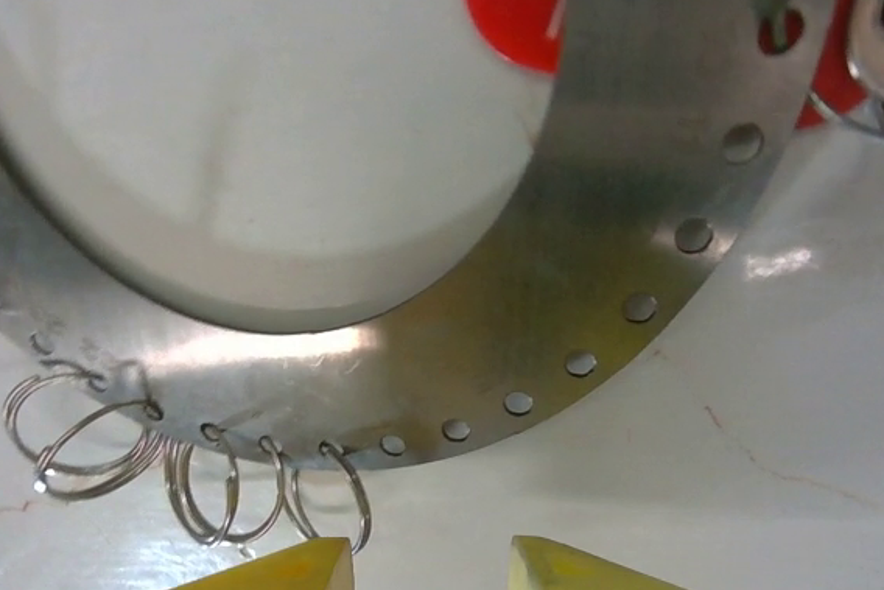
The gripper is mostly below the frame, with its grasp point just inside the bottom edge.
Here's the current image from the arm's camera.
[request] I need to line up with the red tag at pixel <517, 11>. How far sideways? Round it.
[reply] Right by 1 cm.
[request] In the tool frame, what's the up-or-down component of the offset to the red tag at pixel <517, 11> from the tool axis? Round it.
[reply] Up by 8 cm.
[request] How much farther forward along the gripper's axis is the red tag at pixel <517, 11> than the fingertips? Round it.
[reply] 1 cm.
